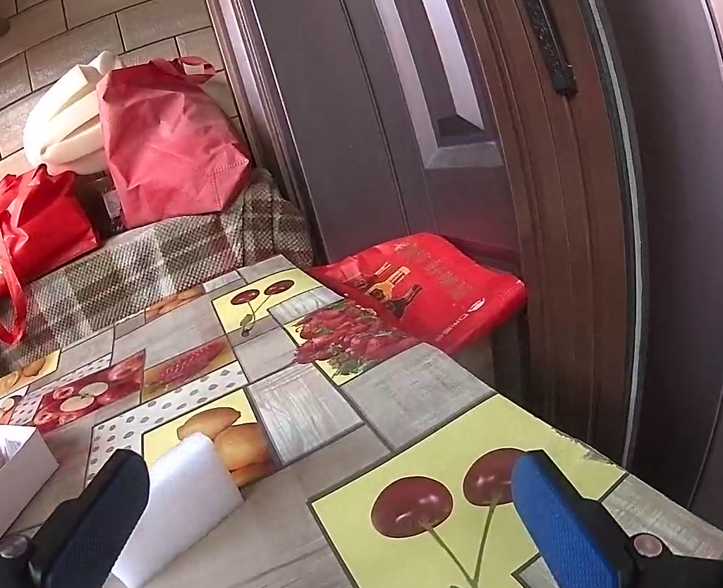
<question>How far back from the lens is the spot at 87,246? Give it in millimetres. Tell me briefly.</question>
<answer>The depth is 714 millimetres.</answer>
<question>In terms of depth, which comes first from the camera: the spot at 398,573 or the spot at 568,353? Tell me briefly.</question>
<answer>The spot at 398,573 sits closer.</answer>
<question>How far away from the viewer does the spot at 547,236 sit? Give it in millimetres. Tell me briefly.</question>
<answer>Close to 330 millimetres.</answer>
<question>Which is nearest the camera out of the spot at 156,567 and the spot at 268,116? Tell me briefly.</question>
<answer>The spot at 156,567 is nearer.</answer>
